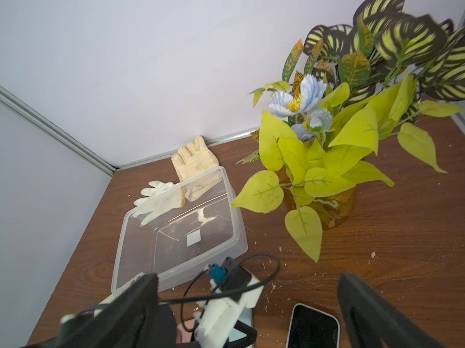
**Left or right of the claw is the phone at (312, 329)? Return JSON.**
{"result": "right"}

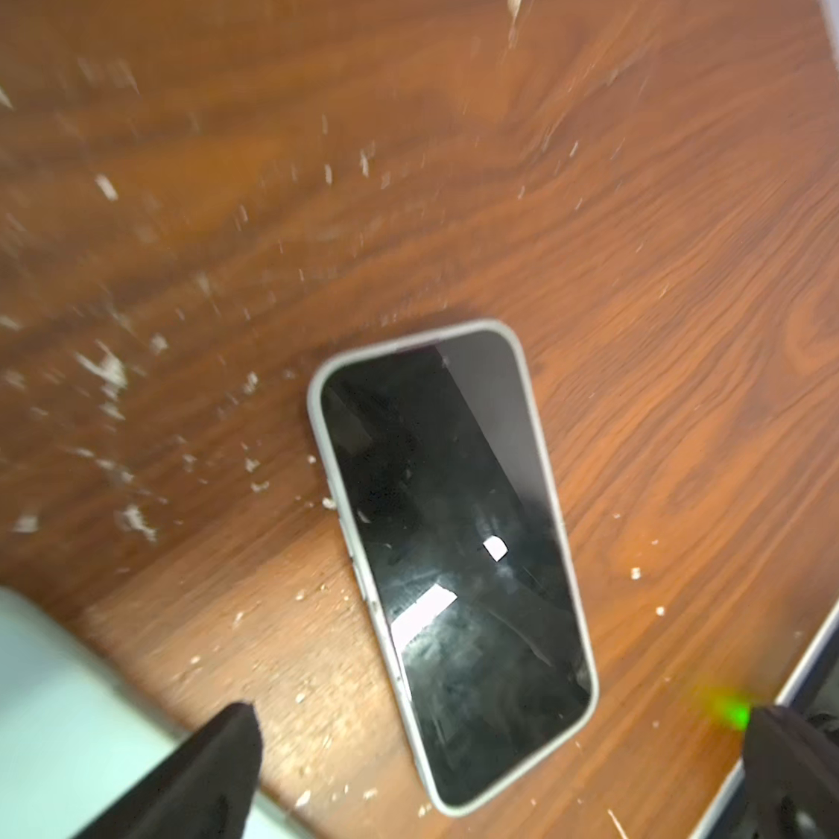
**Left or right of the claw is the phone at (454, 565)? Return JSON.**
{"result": "left"}

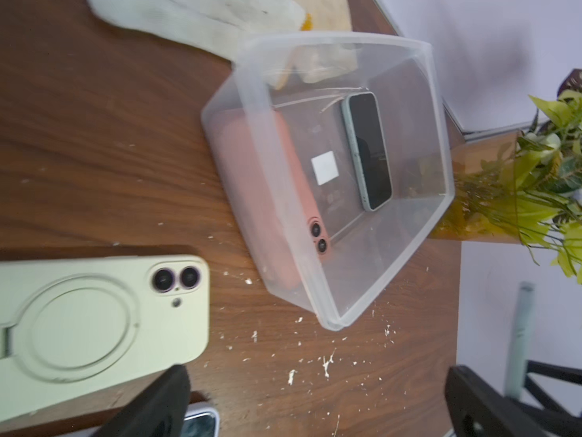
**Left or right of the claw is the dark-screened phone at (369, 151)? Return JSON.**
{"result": "right"}

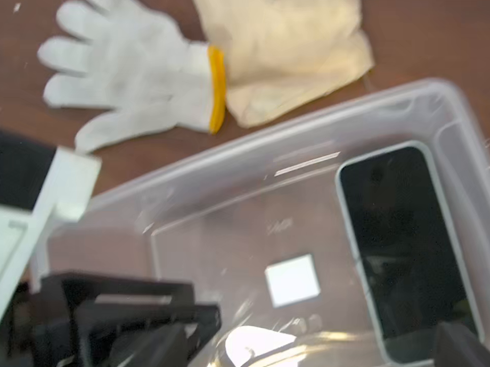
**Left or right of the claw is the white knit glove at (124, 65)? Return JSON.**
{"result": "left"}

